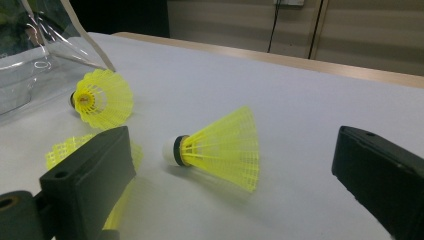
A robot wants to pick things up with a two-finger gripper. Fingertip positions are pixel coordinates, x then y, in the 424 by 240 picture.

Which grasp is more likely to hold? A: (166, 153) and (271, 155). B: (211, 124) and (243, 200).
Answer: B

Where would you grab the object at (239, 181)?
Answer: [[205, 124], [236, 198]]

